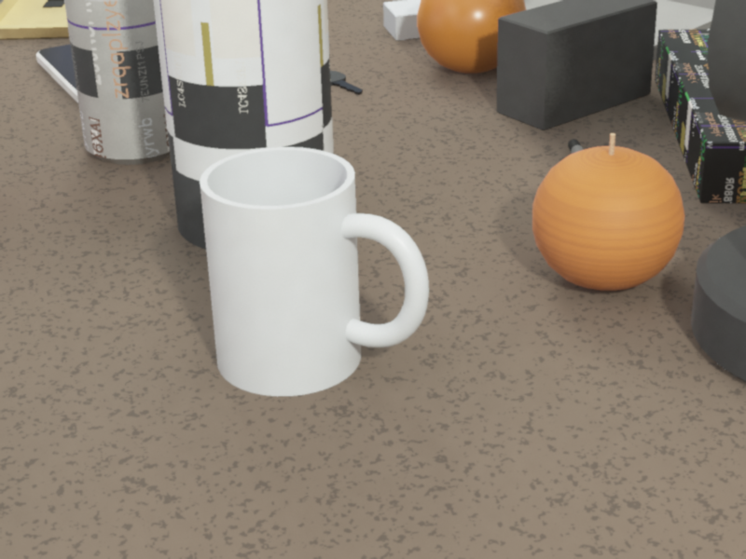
Q: How much is the distance from the surface at column 260, row 310 to the box at column 699, row 117? Tell me briefly.
A: Approximately 12.7 inches.
Q: Tell which is farther away: the block at column 573, row 59 or the mug at column 296, row 270. Answer in a sentence.
A: The block is further away.
Q: Is the box at column 699, row 117 less than 10 inches out from the lens? Return a boolean.
A: False
